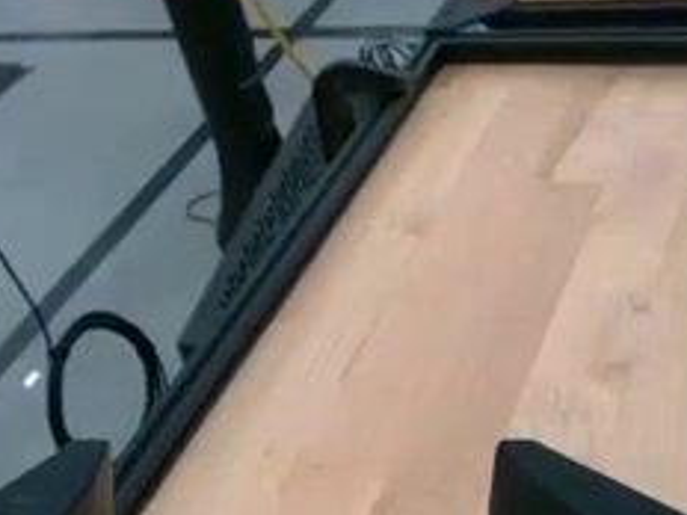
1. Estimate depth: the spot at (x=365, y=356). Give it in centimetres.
I'd estimate 54.8cm.
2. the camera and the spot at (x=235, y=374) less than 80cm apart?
yes
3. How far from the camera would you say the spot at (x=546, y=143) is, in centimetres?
The depth is 68.9cm.
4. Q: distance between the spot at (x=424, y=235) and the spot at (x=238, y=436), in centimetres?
My estimate is 19.2cm.
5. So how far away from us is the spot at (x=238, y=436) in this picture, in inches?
Maybe 20.2in.
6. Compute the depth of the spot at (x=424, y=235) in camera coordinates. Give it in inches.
Looks like 24.7in.
